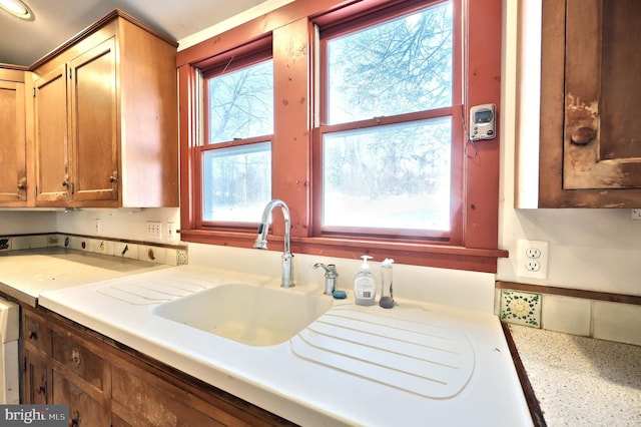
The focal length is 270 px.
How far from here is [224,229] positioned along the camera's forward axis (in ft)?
4.67

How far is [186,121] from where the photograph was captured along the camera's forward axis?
1.50m

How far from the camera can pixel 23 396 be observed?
117 centimetres

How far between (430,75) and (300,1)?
628 millimetres

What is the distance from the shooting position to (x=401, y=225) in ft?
3.32

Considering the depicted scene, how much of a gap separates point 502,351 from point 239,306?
0.91 m

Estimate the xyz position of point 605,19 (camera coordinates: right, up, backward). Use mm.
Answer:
(511, 347, -481)

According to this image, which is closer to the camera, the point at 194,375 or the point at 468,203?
the point at 194,375

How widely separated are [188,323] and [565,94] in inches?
49.3

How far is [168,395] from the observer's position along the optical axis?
65cm

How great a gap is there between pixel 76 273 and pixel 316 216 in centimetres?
127

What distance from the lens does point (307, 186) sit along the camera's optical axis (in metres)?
1.13

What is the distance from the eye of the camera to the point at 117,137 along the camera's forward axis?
1.31 meters

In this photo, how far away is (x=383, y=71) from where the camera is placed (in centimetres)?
106

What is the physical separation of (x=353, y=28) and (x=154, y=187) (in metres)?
1.24

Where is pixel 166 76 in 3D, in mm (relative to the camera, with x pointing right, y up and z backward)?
(-841, 748, -1468)

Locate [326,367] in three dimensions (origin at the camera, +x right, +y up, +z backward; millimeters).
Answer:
(11, -309, -540)

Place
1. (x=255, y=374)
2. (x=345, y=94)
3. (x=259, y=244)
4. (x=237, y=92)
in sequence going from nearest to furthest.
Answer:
1. (x=255, y=374)
2. (x=259, y=244)
3. (x=345, y=94)
4. (x=237, y=92)

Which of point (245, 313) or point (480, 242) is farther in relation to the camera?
point (245, 313)

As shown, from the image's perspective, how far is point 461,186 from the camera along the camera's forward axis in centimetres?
90

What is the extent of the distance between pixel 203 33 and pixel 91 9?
60 centimetres

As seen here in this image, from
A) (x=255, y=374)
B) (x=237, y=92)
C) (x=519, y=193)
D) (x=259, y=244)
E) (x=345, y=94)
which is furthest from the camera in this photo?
(x=237, y=92)

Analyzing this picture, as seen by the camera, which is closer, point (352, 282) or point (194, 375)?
point (194, 375)
